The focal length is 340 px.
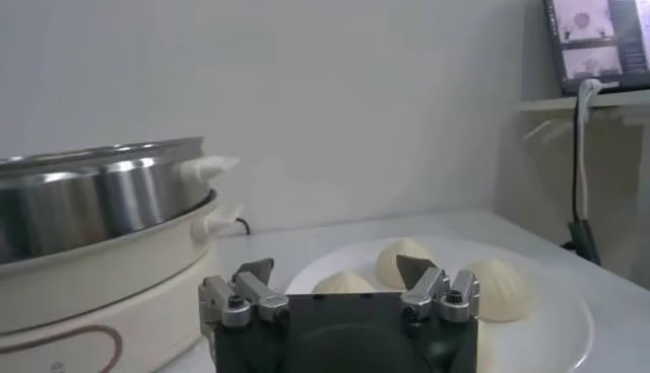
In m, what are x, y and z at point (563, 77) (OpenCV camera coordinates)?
(0.434, -0.212, 0.610)

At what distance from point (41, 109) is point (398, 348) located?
75.8 centimetres

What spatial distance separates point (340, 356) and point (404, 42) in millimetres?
638

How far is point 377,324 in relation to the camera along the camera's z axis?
0.139 m

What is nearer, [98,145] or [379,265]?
[379,265]

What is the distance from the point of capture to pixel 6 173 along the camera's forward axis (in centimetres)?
22.3

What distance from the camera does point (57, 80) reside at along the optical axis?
0.593m

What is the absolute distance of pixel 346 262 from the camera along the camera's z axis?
1.657 feet

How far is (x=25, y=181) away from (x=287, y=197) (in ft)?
1.560

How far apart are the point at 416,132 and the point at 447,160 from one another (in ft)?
0.302

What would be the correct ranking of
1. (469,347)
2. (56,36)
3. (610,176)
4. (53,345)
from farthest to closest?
(610,176), (56,36), (53,345), (469,347)

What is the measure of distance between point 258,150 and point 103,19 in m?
0.345

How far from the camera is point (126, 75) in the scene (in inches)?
23.59

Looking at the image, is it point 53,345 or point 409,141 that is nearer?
point 53,345

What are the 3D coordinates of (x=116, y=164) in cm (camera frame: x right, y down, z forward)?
(-16.6, -2.2, 26.1)

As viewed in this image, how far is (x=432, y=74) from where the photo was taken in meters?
0.658

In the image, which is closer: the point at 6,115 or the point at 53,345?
the point at 53,345

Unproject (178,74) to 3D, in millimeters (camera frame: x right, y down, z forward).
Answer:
(-272, -216, 606)

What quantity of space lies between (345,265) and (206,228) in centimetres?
23.5

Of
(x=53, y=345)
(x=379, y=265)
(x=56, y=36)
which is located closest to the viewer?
(x=53, y=345)

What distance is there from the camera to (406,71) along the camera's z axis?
2.132 ft

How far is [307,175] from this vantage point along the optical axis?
2.219ft

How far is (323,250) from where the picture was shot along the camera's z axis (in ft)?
1.934
